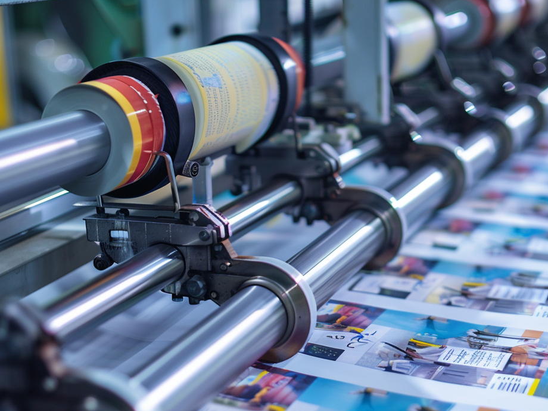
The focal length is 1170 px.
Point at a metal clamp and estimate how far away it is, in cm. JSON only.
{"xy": [260, 274], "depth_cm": 89.1}
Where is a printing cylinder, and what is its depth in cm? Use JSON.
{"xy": [182, 108], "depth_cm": 88.2}
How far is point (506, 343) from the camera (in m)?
0.956
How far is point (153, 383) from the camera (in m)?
0.741
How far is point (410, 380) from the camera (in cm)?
88.9
